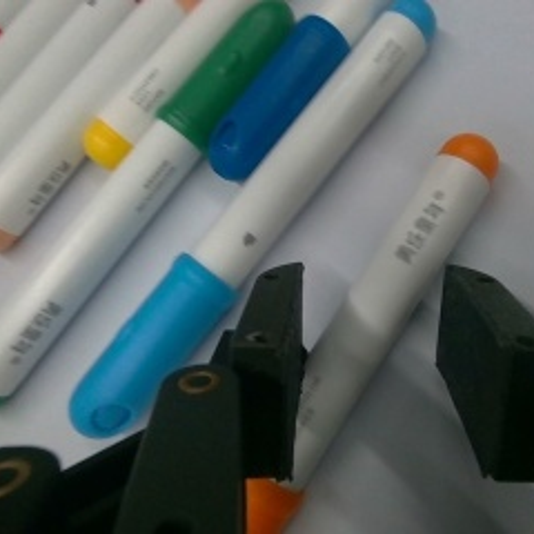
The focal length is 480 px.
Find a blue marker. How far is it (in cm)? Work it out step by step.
Pixel: (330, 30)
Endpoints: (270, 61), (312, 94)
Size in pixels = √((312 - 270)² + (94 - 61)²) = 53 px
Real size ≈ 1.4 cm
Depth = focal length · real size / size in pixels = 480 · 1.4 / 53 = 12.7 cm
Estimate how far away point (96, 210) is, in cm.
12.2
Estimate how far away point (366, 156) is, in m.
0.13
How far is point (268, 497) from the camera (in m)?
0.09
